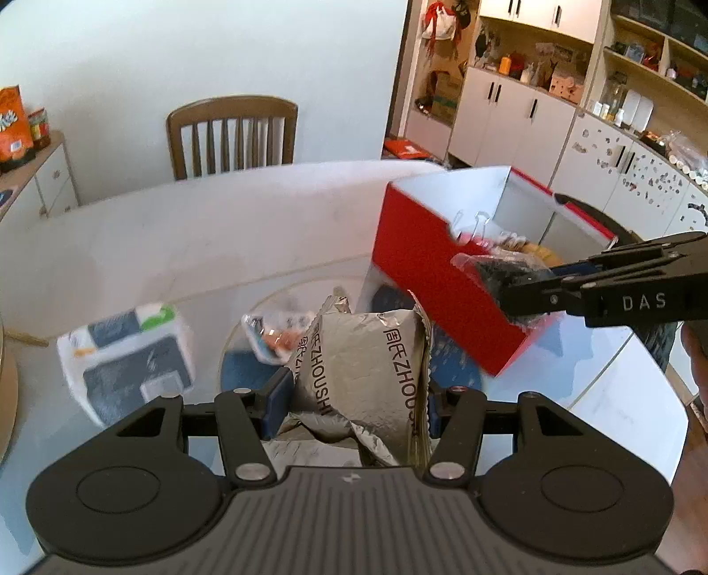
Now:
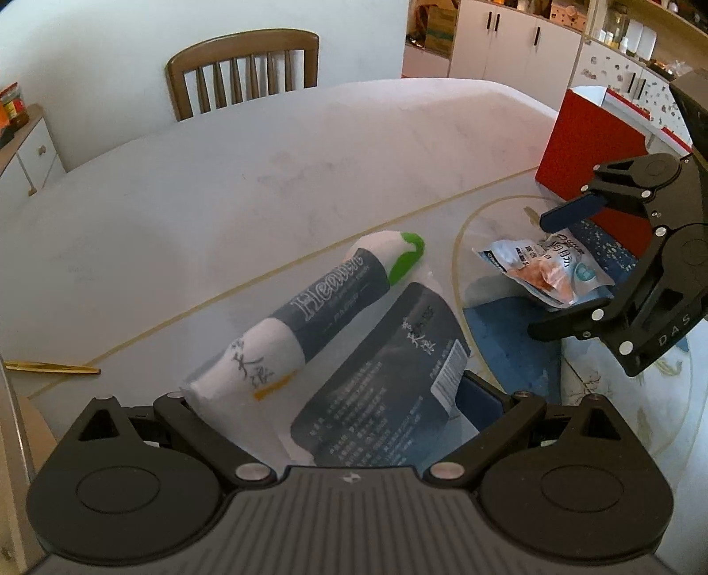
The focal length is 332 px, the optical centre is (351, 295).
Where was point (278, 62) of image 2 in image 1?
[263, 126]
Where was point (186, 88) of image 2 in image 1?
[181, 141]
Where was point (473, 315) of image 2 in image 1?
[229, 356]
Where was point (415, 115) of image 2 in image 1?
[303, 201]
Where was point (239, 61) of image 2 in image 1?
[229, 121]
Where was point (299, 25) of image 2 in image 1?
[284, 91]
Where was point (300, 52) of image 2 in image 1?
[281, 119]
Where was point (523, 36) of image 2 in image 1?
[520, 108]
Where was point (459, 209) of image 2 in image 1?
[271, 285]
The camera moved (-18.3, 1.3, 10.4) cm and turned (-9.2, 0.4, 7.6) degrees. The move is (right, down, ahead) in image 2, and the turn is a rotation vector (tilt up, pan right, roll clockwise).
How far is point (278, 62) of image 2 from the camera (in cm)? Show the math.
Match in image 1: (263, 126)
Lens distortion: too large to triangulate
Depth by eye ≈ 84.1 cm
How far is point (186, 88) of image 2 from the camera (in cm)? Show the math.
Match in image 1: (181, 141)
Lens distortion: too large to triangulate
Depth by eye ≈ 75.1 cm
